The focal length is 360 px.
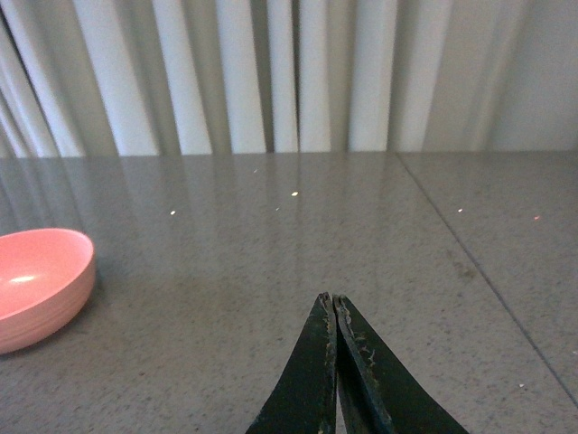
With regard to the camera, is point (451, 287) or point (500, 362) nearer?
point (500, 362)

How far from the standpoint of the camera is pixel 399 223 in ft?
1.533

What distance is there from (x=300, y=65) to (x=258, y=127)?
137 millimetres

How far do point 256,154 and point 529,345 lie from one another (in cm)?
53.8

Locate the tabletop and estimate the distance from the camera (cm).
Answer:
(469, 263), 39.2 cm

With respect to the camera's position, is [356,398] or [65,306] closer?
[356,398]

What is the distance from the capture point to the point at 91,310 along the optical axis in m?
0.337

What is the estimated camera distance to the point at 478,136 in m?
0.714

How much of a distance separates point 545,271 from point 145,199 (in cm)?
52.4

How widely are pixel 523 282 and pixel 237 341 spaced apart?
0.952 ft

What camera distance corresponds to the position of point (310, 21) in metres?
0.577

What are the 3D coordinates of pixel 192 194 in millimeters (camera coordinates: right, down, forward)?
(-148, -41, 553)

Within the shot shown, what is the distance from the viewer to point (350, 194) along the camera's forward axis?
54.5 centimetres

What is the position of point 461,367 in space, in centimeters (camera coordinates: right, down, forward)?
(13.3, 11.3, 27.7)

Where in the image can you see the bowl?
[35,294]

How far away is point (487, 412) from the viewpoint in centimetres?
24.6

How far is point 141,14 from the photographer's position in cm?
60.6

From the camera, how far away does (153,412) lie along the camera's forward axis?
0.818 feet
